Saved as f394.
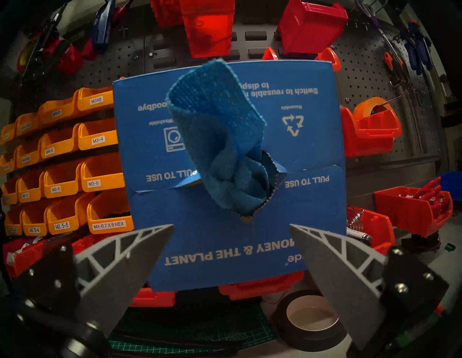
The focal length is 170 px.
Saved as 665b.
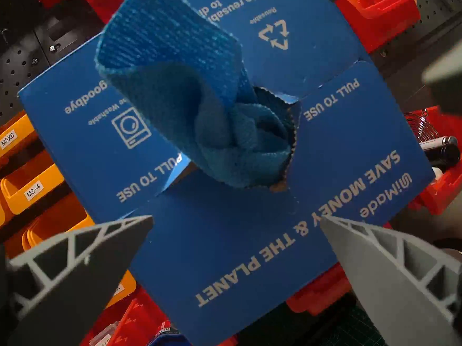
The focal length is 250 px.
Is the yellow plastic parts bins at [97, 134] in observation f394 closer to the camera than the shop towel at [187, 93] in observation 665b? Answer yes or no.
No
